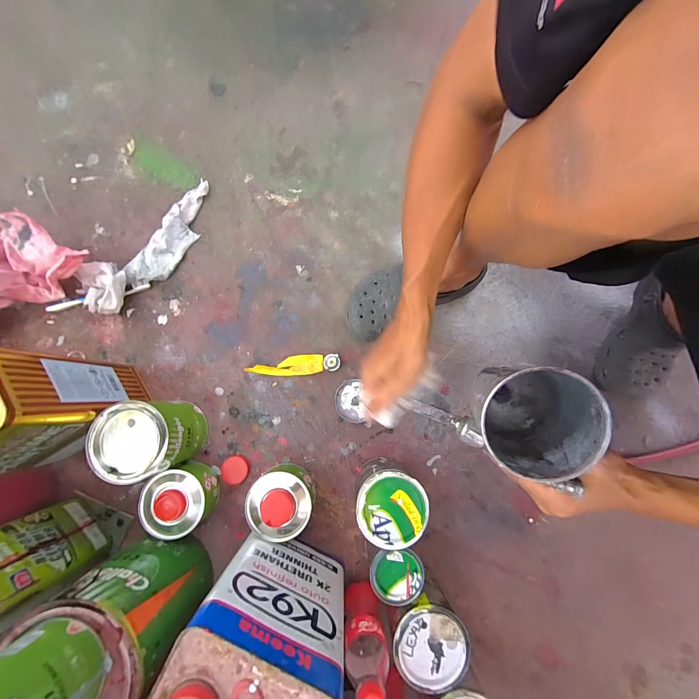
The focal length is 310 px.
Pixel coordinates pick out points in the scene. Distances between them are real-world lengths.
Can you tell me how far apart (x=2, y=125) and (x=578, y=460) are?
1160mm

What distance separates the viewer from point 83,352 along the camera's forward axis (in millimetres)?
583

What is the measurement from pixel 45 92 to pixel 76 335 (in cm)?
55.5

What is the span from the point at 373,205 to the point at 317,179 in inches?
5.05

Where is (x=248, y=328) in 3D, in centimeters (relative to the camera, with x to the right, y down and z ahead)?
(-19.0, -4.0, 58.7)

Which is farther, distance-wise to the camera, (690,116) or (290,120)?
(290,120)

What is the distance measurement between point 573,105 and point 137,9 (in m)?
0.997

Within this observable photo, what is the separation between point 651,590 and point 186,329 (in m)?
0.955

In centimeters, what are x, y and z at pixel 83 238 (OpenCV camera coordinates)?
(-52.9, -22.0, 61.9)

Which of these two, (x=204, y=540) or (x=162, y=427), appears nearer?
(x=162, y=427)

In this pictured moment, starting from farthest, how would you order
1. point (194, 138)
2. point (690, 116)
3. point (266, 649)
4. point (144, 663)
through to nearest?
point (194, 138) → point (144, 663) → point (266, 649) → point (690, 116)

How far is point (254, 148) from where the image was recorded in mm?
642

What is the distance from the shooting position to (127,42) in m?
0.675

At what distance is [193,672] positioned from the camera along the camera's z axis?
28.7cm

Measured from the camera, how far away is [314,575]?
1.464 ft

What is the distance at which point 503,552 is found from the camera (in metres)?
0.544

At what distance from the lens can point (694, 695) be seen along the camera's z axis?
0.538m

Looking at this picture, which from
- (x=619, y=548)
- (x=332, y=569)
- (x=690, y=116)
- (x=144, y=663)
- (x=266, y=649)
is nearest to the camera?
(x=690, y=116)

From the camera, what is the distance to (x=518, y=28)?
178 millimetres

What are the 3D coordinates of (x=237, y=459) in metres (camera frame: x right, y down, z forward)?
(-0.197, 0.194, 0.547)

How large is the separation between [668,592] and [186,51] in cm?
141.4

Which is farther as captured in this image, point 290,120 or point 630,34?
point 290,120

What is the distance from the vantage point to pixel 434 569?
539 mm
